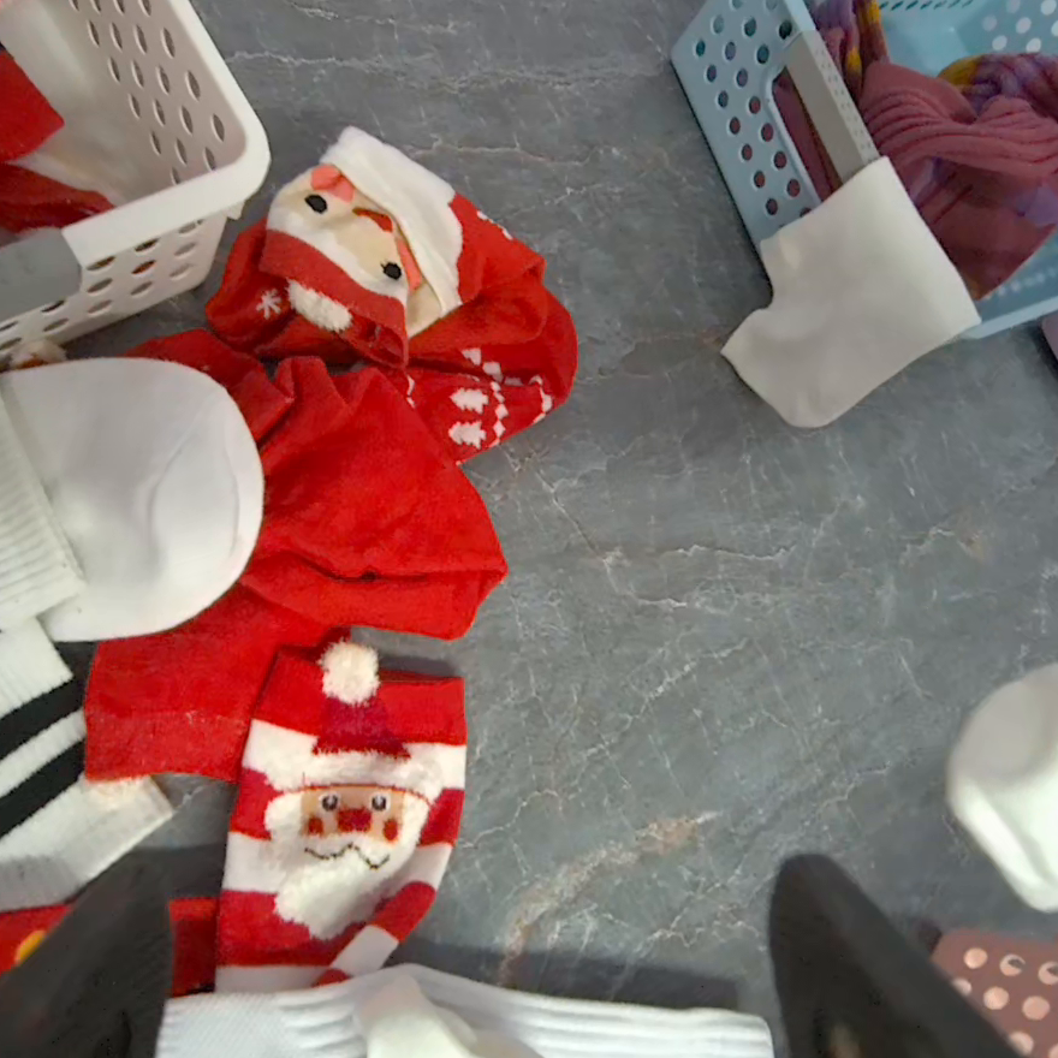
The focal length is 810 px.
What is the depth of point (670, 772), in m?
0.32
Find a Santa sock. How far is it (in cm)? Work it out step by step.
Pixel: (343, 832)
Opposite edges: (237, 807), (453, 844)
Apparent span = sqrt((453 - 237)^2 + (844 - 807)^2) = 219 px
True span: about 7.4 cm
Depth = focal length * true span / apparent span = 810 * 7.4 / 219 = 27.4 cm
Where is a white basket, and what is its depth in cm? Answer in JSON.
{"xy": [102, 25], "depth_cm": 28.2}
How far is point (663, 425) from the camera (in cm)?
37.1
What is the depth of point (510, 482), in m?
0.33
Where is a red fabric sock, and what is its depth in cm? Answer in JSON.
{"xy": [375, 546], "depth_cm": 26.9}
